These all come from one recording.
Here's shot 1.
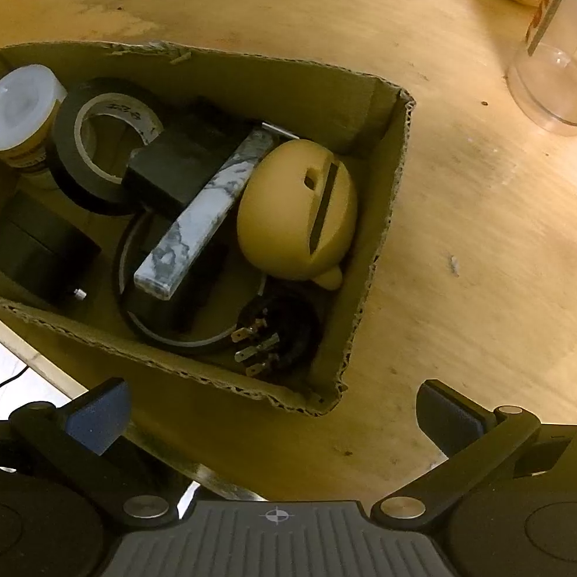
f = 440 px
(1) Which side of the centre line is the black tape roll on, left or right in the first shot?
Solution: Left.
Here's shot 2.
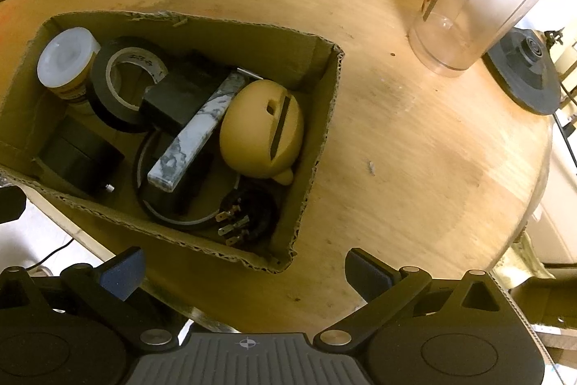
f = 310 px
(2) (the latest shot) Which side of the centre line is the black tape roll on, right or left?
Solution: Left.
